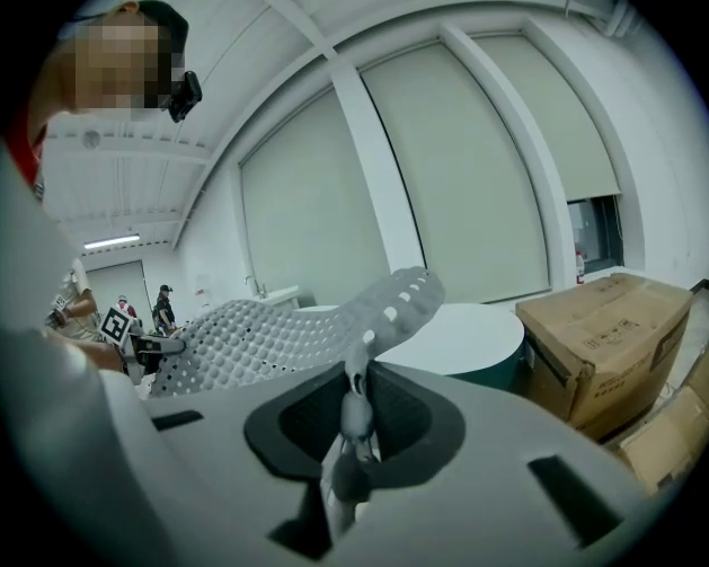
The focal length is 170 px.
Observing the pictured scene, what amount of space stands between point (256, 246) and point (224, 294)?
3.547 feet

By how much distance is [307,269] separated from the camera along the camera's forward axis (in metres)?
1.539

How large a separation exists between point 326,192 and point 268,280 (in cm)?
116.8

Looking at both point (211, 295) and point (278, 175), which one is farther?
point (211, 295)

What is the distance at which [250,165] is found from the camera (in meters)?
1.636

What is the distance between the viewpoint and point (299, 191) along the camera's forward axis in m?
1.397

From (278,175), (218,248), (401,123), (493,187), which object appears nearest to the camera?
(493,187)

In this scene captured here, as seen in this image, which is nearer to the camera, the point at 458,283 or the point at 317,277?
the point at 458,283

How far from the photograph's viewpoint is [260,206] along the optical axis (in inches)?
65.62

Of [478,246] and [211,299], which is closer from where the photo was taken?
[478,246]

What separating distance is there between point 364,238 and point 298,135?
1238 mm

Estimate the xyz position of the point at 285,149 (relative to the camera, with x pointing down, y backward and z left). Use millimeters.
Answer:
(-1330, -1367, 692)

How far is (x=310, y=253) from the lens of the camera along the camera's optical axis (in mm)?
1482

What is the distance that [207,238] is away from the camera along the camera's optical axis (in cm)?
220.3

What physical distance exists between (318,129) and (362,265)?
4.216 ft

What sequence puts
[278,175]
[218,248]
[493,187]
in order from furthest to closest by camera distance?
[218,248], [278,175], [493,187]

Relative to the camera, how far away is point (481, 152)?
0.738 meters

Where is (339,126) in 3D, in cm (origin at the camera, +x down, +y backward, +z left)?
(-127.8, -109.3, 12.6)

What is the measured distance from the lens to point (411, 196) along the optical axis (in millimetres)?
1003

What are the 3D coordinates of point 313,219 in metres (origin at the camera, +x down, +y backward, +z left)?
(-0.549, -1.388, 0.349)

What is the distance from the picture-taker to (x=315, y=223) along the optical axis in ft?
4.569

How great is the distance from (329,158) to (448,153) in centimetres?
89.8

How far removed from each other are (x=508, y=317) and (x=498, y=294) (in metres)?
0.414
